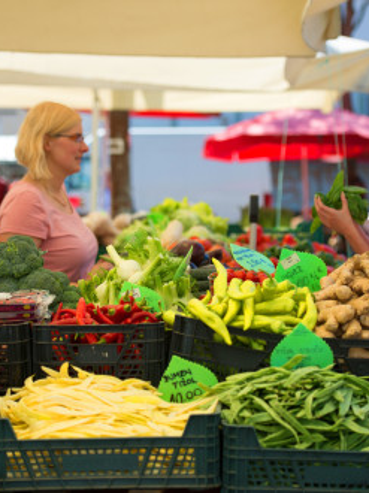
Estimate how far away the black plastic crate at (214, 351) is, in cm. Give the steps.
Endpoints: (170, 341), (268, 361)
Real size ≈ 33.3 cm
Size in the image = √((268 − 170)² + (361 − 341)²) = 100 px
Focal length ≈ 790 px
Depth = focal length × real size ÷ size in the image = 790 × 33.3 ÷ 100 = 263.1 cm
